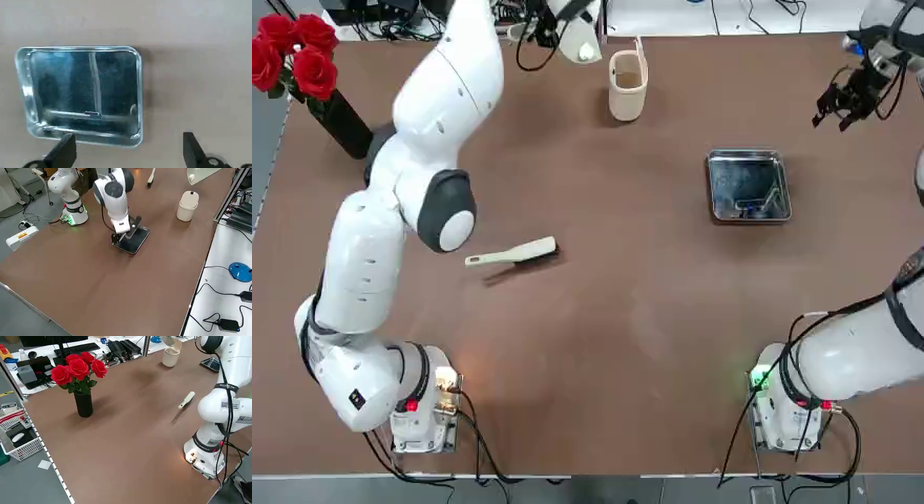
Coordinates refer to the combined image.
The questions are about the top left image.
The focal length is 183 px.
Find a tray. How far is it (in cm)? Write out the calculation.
Position in the image: (81, 92)
Endpoints: (78, 46), (78, 142)
Size in pixels = 142 - 46 = 96 px
Physical size: about 20.6 cm
Depth = focal length * physical size / size in pixels = 183 * 20.6 / 96 = 39.3 cm
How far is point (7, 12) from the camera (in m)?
0.38
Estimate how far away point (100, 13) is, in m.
0.35
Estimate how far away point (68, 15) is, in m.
0.36
